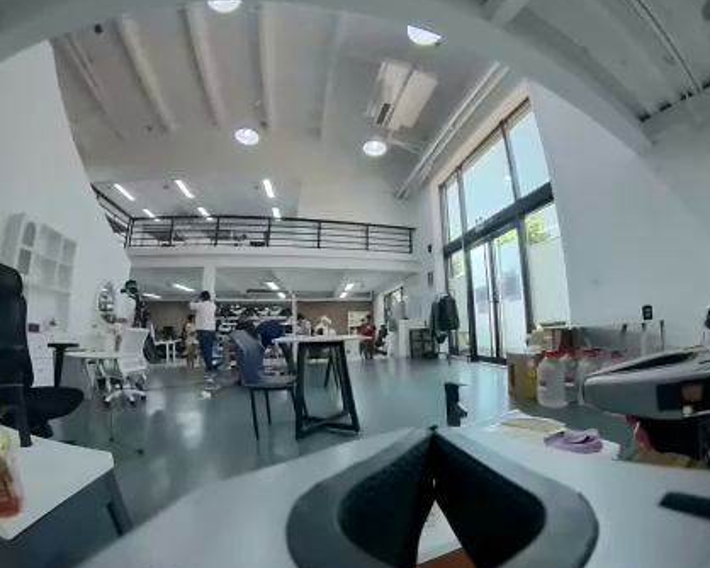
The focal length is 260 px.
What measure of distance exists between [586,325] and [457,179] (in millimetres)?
4335

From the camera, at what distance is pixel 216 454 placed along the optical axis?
1519 mm

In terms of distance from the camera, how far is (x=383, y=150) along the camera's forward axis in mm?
5613

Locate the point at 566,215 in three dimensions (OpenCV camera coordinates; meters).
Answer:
(2.425, -0.872, 2.306)

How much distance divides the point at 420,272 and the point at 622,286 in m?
5.006

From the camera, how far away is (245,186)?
295.42 inches

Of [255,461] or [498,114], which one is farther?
[498,114]

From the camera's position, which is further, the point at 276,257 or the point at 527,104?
the point at 276,257

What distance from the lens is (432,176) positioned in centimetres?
580.2

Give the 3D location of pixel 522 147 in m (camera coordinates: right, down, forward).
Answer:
(2.608, -2.342, 3.348)

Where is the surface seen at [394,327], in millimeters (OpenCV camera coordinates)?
(1027, 1149, 6657)

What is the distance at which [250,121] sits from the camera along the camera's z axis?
629.8 cm

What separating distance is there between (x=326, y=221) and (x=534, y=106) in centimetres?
524.0

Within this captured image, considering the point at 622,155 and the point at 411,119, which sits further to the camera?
the point at 411,119

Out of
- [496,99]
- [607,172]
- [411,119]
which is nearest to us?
[607,172]

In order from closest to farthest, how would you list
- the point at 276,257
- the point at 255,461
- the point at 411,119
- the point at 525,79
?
the point at 255,461
the point at 525,79
the point at 411,119
the point at 276,257

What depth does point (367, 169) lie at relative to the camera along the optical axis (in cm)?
715.9

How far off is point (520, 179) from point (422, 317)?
13.365 feet

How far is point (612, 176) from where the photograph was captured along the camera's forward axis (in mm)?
1677

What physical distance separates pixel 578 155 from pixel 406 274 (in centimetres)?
516.5

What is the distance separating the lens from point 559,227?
7.922ft

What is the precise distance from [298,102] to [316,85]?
2.366 ft

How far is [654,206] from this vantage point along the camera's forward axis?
4.126 feet
